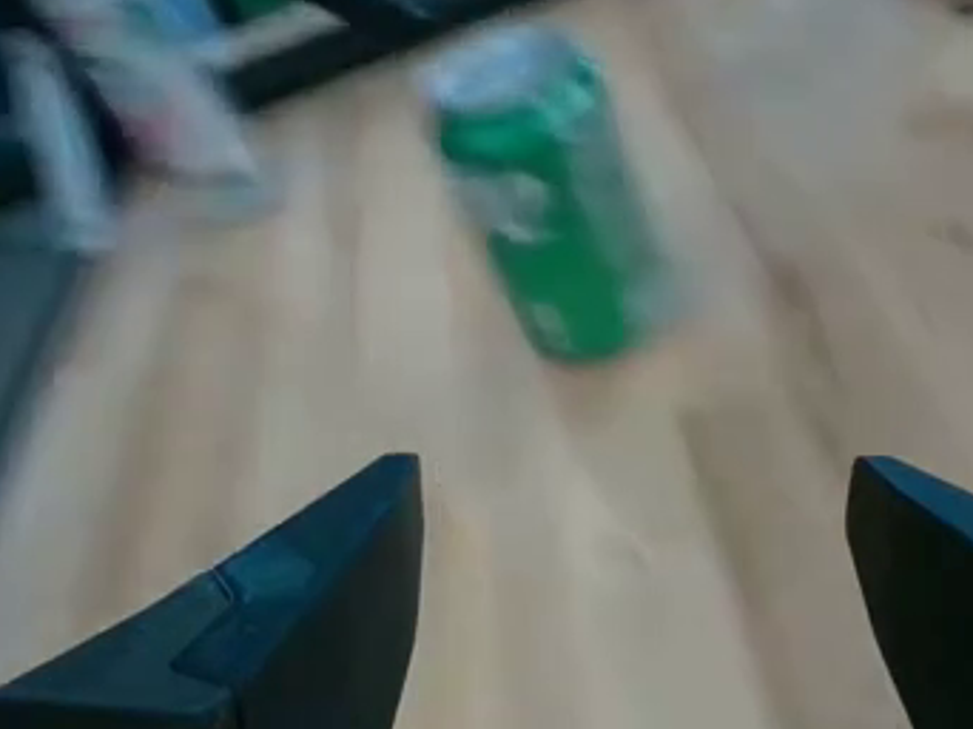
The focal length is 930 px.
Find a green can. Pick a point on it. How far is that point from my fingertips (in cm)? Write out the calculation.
Where the fingertips would meet: pixel (664, 507), depth: about 10.9 cm
Green can: pixel (516, 95), depth: about 29.7 cm
Ahead = object depth - fingertip depth = 29.7 - 10.9 = 18.8 cm
Right of the fingertips: about -2.9 cm
Down from the fingertips: about -10.0 cm
Total distance = sqrt(ahead^2 + right^2 + down^2) = sqrt(18.8^2 + (-2.9)^2 + (-10.0)^2) = 21.5 cm
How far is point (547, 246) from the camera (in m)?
0.324
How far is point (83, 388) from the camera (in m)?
0.484
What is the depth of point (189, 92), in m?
0.512
